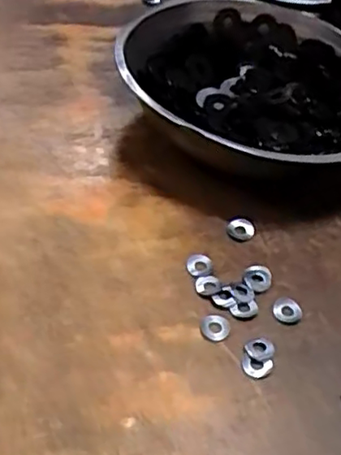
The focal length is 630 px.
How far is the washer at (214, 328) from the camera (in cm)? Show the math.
Endpoints: (200, 328), (230, 328)
Real span ≈ 2.2 cm
Span in the image = 230 - 200 = 30 px
Depth = focal length × real span / span in the image = 630 × 2.2 / 30 = 46.2 cm
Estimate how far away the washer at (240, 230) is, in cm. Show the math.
Endpoints: (226, 230), (255, 230)
Real span ≈ 2.5 cm
Span in the image = 255 - 226 = 29 px
Depth = focal length × real span / span in the image = 630 × 2.5 / 29 = 54.3 cm
